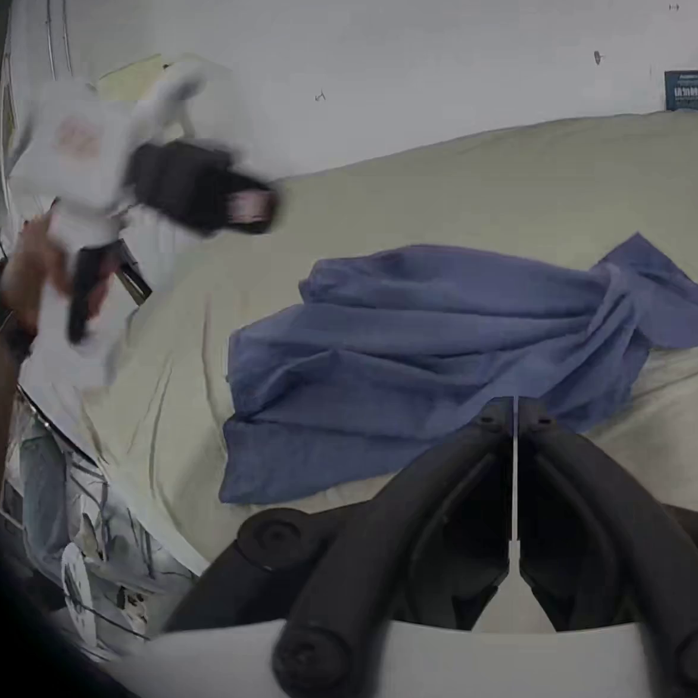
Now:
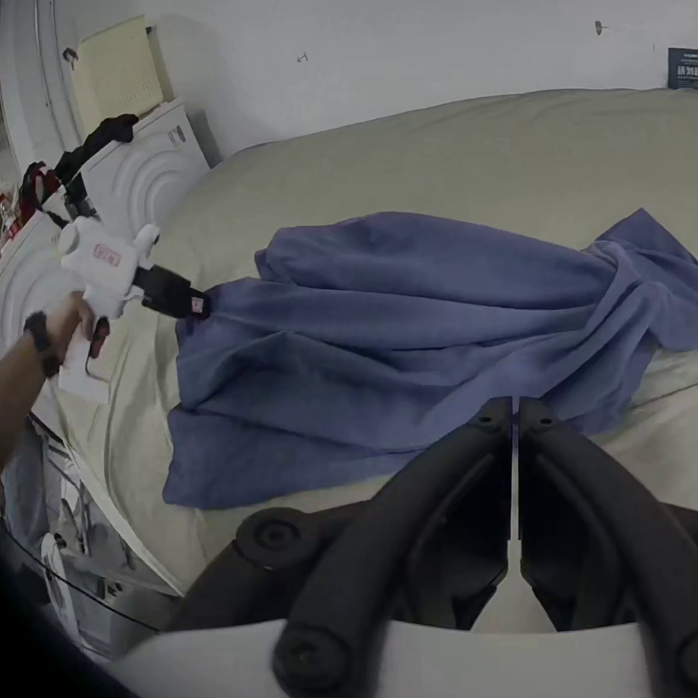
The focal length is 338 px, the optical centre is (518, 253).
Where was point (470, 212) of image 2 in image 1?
[489, 242]
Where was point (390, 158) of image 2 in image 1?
[412, 193]
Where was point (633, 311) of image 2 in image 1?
[624, 315]
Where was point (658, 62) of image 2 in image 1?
[656, 85]
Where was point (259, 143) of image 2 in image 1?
[281, 178]
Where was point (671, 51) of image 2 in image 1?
[667, 74]
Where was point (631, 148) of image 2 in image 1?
[630, 175]
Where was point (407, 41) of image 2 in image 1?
[418, 80]
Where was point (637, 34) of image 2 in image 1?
[634, 61]
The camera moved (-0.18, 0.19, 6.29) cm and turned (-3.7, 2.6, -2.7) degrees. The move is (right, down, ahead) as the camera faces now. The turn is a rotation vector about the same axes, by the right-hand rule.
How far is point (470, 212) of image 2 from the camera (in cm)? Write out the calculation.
Same point in image 1: (489, 242)
Lens distortion: small
Corrected for the turn = (489, 242) rotated by (3.7, -2.6, 2.7) degrees = (474, 218)
Shift in y = 218 - 212 = 6 px, too small to triangulate
Depth ≈ 44.0 cm
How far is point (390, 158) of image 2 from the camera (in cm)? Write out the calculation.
Same point in image 1: (412, 193)
Lens distortion: too large to triangulate
Depth ≈ 64.2 cm
